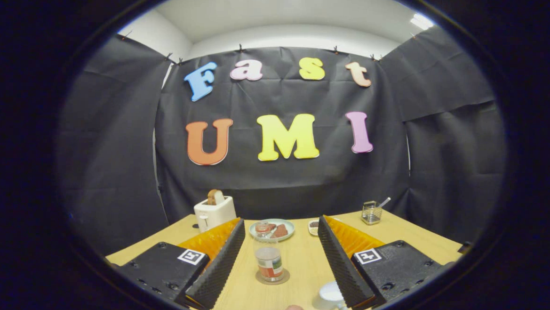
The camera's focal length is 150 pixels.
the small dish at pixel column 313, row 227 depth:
0.604 m
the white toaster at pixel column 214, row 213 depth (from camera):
0.528 m
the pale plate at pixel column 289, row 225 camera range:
0.621 m
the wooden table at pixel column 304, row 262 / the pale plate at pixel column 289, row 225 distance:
0.264 m
